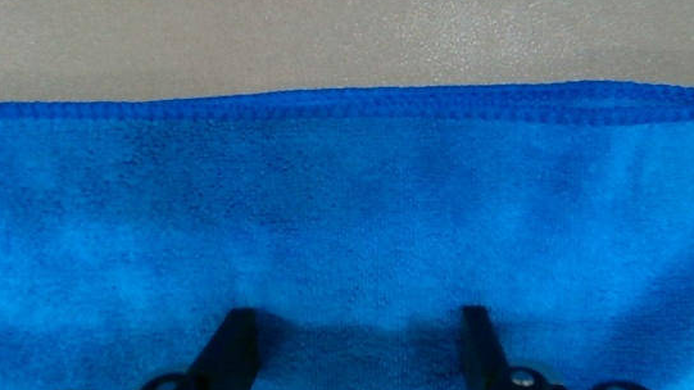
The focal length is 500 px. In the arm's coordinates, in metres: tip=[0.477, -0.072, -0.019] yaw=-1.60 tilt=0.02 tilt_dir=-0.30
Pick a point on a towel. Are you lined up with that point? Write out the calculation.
Towel: pixel (615, 217)
Spot straight below the gripper: (359, 329)
Error right in the picture: about 0.075 m
Error up in the picture: about 0.041 m
Picture right, in the arm's axes = (cos(yaw), sin(yaw)) = (cos(-1.60), sin(-1.60)) = (-0.029, -1.000)
Picture up, in the arm's axes = (-sin(yaw), cos(yaw)) = (1.000, -0.029)
Move = error right * picture right + error up * picture up = 0.075 * (-0.029, -1.000) + 0.041 * (1.000, -0.029) = (0.039, -0.076) m
Goal = tip + move = (0.477, -0.072) + (0.039, -0.076) = (0.516, -0.148) m
Distance to move = sqrt(0.039^2 + (-0.076)^2) = 0.085 m
Lined up (within 0.02 m)? 0.085 >= 0.02, so no
